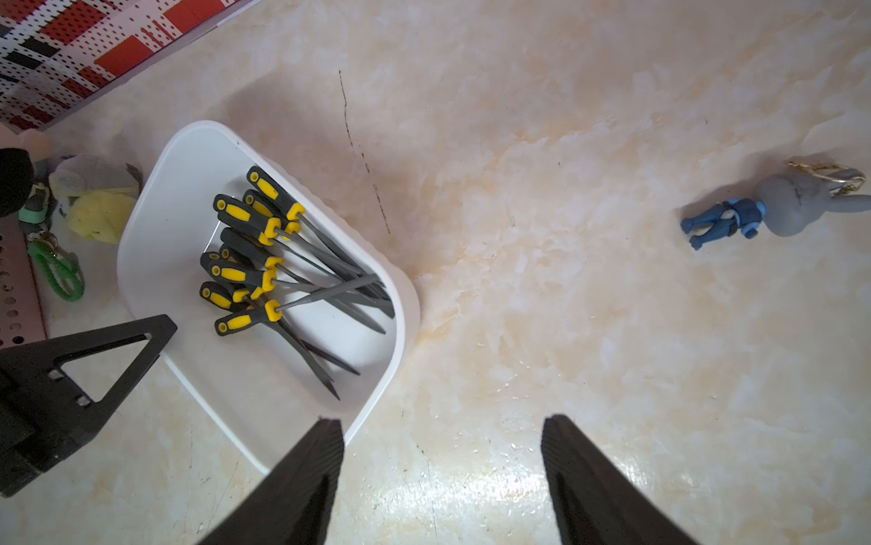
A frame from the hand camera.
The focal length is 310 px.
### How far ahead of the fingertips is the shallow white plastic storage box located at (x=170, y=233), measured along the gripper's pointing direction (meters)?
0.192 m.

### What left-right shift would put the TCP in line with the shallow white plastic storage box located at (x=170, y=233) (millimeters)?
Left by 241 mm.

